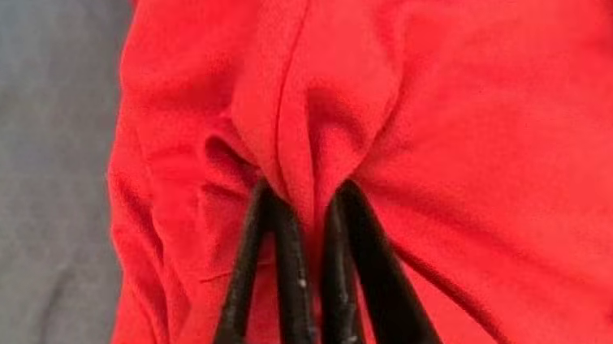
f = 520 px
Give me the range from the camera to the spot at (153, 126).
About 132 millimeters.
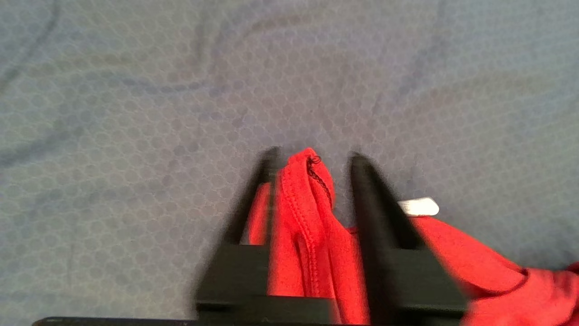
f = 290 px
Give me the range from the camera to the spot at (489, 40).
About 206 millimeters.
